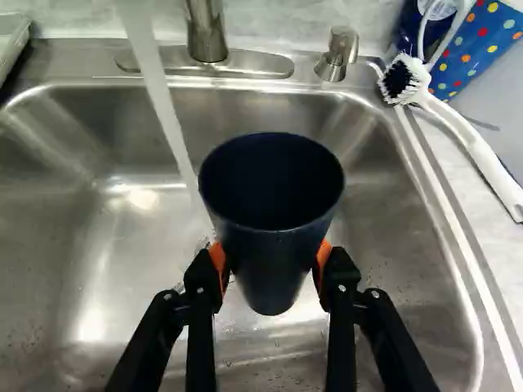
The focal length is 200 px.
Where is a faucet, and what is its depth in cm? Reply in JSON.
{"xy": [207, 33], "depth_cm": 24.2}
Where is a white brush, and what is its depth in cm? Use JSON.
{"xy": [458, 122], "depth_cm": 28.0}
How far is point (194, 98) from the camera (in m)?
0.294
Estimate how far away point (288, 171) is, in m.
0.150
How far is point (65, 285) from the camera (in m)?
0.292
